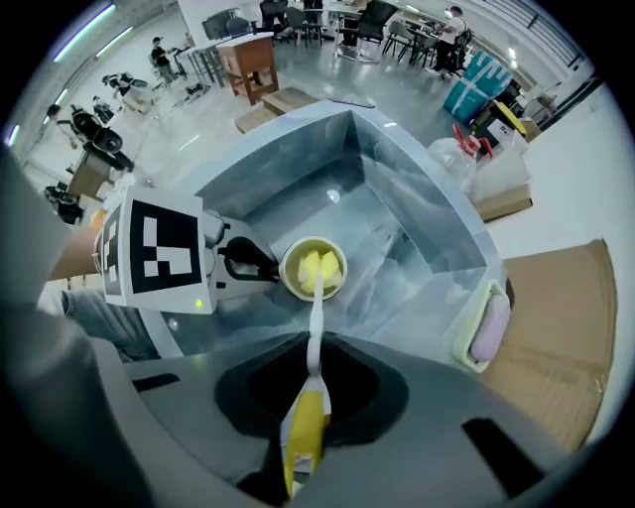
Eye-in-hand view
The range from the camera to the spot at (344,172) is 292 millimetres.
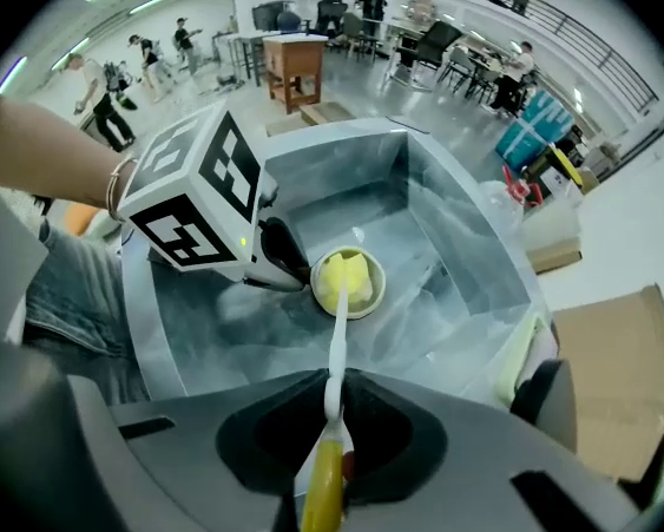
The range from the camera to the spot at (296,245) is 213 millimetres.
